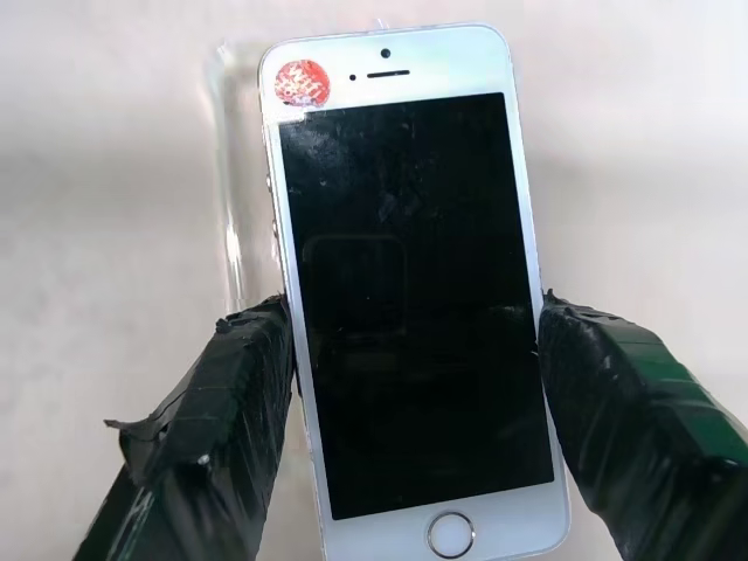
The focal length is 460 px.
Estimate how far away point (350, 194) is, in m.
0.097
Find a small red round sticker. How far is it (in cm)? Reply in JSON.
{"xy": [302, 82], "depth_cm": 9.6}
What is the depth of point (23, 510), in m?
0.109
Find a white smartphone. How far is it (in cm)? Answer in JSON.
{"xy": [393, 139], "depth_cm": 9.8}
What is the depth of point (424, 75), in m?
0.099
